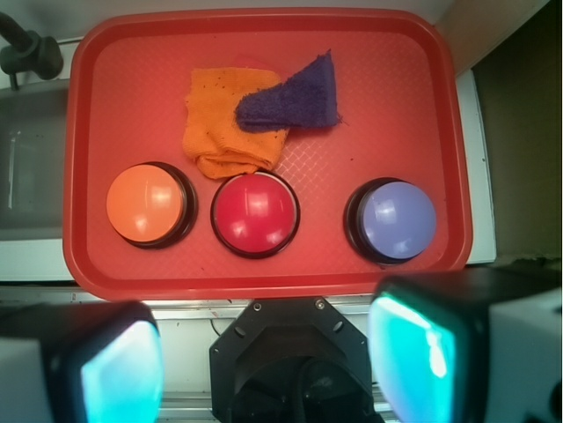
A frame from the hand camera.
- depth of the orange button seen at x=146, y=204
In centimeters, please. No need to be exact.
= 28
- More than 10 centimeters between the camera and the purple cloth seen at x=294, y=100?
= yes
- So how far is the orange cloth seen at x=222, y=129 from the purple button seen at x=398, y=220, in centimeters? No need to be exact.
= 19
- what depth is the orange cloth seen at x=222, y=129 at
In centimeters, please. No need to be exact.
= 29
